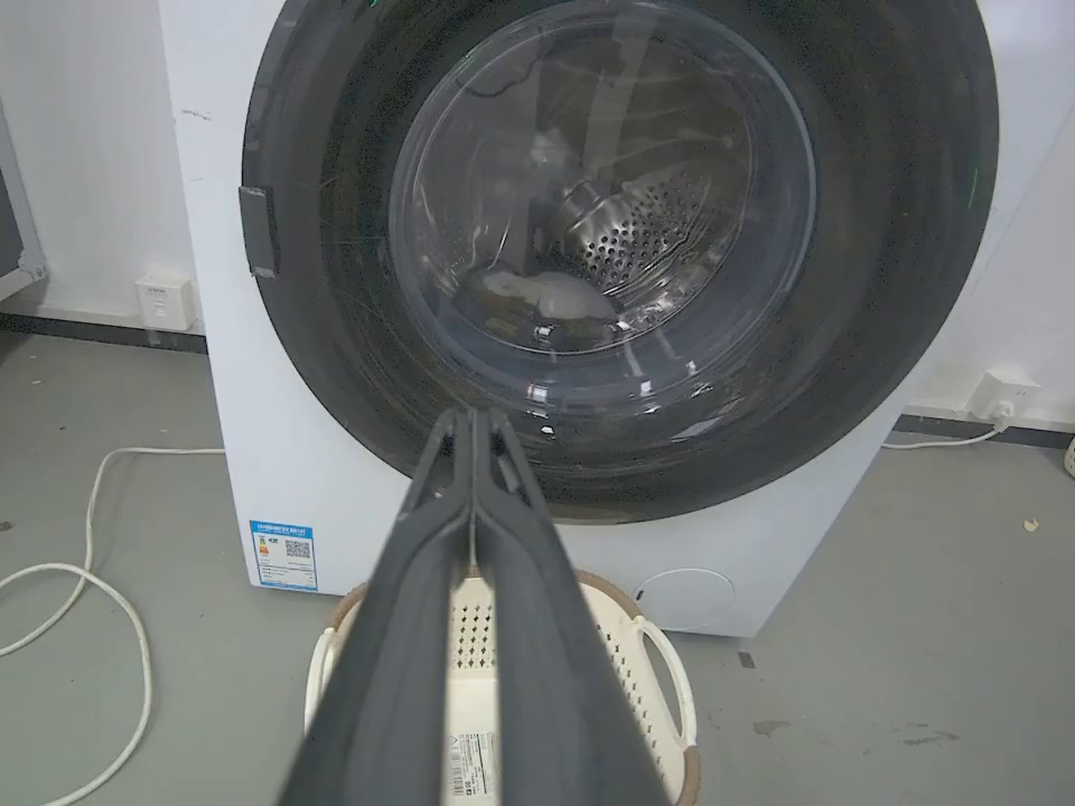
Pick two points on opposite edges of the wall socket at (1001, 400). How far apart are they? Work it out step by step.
Real size ≈ 11.1 cm
Edges: (989, 421), (1018, 372)
Size in the image = √((1018 − 989)² + (421 − 372)²) = 57 px
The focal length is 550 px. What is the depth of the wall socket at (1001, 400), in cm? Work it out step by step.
Depth = focal length × real size / size in the image = 550 × 11.1 / 57 = 107.1 cm
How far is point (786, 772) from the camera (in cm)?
56.4
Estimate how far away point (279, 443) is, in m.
0.53
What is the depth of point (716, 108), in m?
0.38
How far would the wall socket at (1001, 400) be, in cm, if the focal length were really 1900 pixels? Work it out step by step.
Depth = focal length × real size / size in the image = 1900 × 11.1 / 57 = 370.0 cm
